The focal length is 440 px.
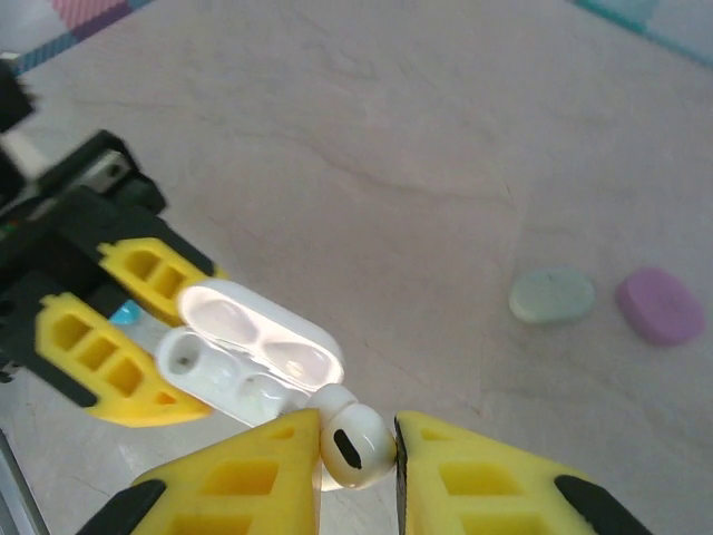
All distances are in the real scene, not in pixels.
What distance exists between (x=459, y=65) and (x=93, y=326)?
0.46 metres

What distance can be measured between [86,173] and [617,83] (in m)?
0.49

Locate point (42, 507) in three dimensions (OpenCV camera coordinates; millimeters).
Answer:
(-220, 170, 310)

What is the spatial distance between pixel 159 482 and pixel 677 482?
0.35 meters

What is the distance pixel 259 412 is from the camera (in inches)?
6.06

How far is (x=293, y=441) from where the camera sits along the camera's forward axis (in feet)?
0.25

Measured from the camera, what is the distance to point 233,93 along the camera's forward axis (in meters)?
0.48

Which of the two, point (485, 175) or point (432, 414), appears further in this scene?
point (485, 175)

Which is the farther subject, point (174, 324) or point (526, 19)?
point (526, 19)

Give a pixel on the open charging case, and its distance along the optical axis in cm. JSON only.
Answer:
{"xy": [250, 357], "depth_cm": 15.3}

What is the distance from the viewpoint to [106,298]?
183mm

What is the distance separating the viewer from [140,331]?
37.0 centimetres

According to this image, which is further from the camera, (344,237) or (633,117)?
(633,117)

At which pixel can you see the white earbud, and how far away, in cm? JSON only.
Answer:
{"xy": [359, 447], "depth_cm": 8.3}

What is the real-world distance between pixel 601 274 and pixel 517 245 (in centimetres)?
6.9

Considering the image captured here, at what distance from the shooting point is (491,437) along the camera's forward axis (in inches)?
12.12

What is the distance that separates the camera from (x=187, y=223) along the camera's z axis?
41.0 centimetres

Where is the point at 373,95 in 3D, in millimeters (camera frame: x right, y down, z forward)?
(24, -184, 463)

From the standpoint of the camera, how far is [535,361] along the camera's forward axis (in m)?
0.33
